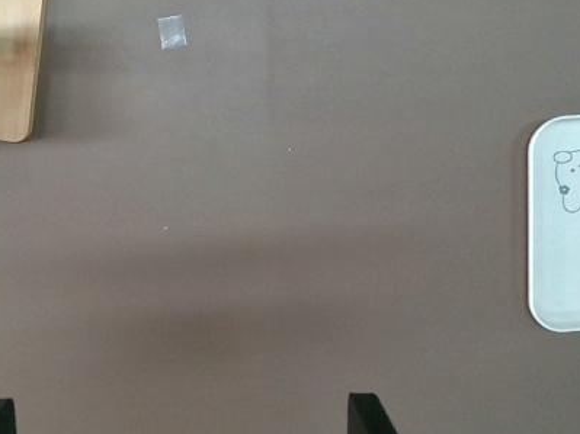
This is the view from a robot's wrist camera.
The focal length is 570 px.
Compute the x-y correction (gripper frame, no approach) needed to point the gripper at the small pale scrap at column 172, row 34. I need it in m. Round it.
0.04 m to the left and 0.19 m up
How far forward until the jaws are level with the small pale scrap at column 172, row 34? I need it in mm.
399 mm
